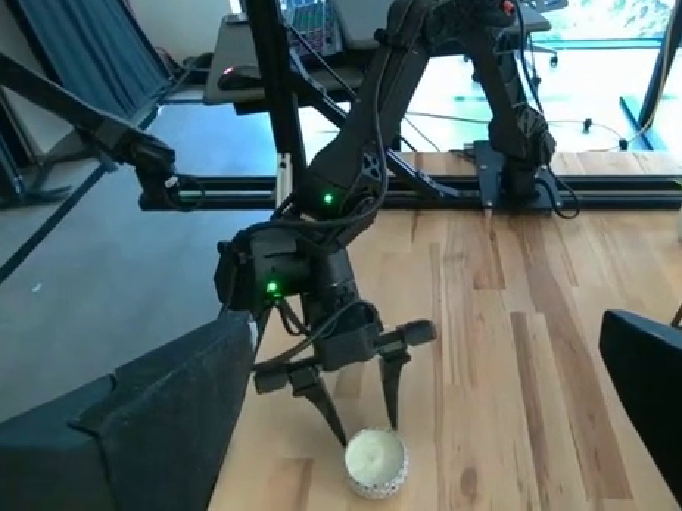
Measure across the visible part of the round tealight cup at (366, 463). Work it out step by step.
Actual span ≈ 6.0 cm
Edges: (345, 463), (407, 463)
Apparent span = 407 − 345 = 62 px
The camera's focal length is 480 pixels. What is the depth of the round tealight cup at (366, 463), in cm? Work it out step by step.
Depth = focal length × actual span / apparent span = 480 × 6.0 / 62 = 46.5 cm
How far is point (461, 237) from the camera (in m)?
0.748
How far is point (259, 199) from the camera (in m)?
0.820
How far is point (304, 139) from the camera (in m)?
0.806
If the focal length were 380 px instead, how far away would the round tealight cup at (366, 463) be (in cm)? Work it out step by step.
Depth = focal length × actual span / apparent span = 380 × 6.0 / 62 = 36.8 cm
